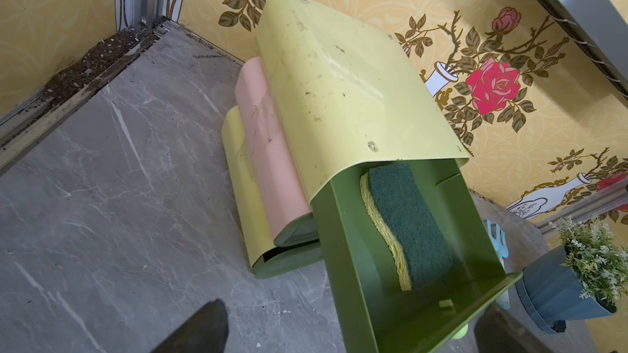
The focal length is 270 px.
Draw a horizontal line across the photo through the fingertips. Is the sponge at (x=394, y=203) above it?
Yes.
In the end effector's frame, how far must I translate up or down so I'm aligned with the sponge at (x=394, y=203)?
60 mm down.
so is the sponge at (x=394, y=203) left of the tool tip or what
No.
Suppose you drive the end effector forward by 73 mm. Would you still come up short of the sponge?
Yes.
